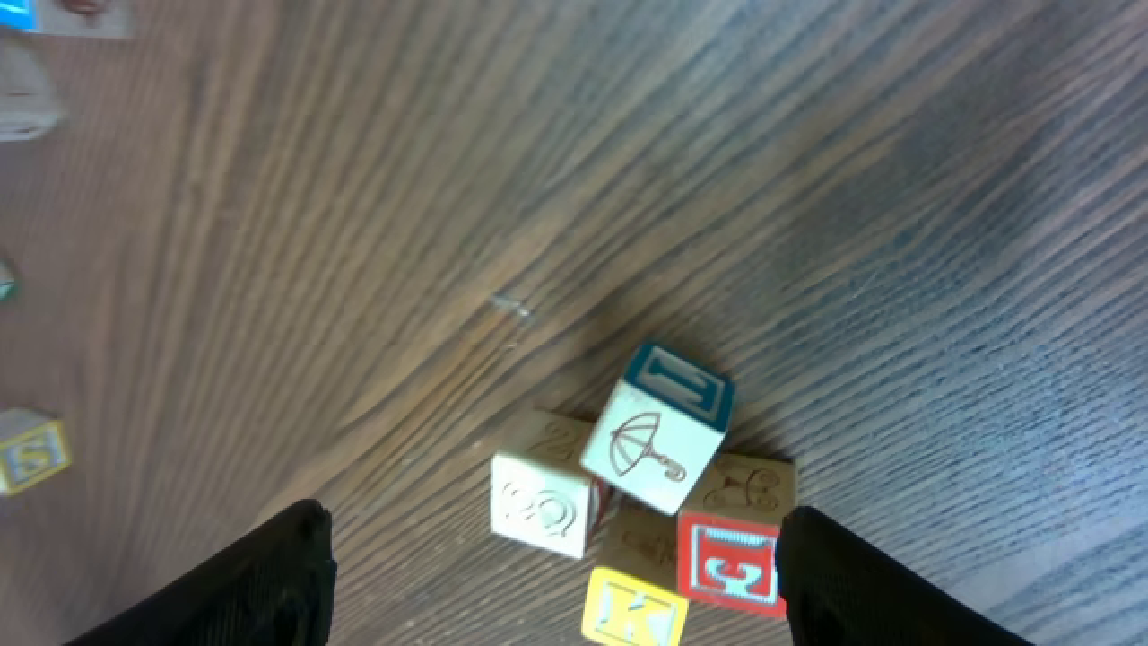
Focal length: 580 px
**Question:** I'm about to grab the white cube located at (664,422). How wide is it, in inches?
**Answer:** 1.1 inches.

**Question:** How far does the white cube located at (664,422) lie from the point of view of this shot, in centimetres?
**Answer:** 14.7 centimetres.

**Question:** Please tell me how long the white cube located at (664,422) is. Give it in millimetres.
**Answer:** 40 millimetres.

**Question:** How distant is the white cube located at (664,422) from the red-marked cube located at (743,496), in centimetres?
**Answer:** 3.4 centimetres.

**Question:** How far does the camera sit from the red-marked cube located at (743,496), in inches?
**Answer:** 6.2 inches.

